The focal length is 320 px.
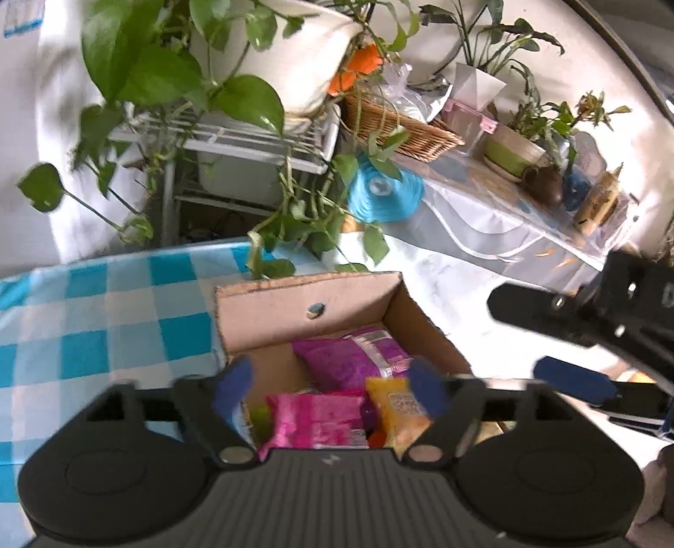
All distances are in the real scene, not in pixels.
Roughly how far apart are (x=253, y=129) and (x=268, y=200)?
0.280 meters

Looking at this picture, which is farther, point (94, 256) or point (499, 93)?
point (499, 93)

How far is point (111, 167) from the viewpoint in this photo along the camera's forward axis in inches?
13.43

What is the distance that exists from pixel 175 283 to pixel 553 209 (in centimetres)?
74.7

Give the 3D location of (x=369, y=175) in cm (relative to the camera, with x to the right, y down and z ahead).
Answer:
(4.2, -12.4, 39.3)

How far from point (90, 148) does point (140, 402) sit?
0.270 meters

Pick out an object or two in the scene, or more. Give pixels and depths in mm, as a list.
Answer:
- checked tablecloth (76, 322): 245 mm
- purple packet (347, 357): 254 mm
- pink packet (317, 419): 185 mm
- yellow packet (399, 408): 186 mm
- cardboard box (300, 305): 276 mm

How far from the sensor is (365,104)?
0.387 meters

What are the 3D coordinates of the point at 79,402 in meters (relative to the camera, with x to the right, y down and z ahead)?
(-0.215, 0.105, 0.187)

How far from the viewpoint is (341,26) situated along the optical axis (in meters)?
0.251

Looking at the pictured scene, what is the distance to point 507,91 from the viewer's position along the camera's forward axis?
21.96 inches

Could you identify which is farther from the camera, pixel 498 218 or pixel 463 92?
pixel 463 92

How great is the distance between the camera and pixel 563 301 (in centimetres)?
8.1

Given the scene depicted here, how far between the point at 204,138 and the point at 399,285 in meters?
0.244

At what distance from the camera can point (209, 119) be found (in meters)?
0.272

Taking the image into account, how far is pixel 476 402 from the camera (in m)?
0.078

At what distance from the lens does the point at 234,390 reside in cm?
9.6

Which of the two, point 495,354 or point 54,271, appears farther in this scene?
point 495,354
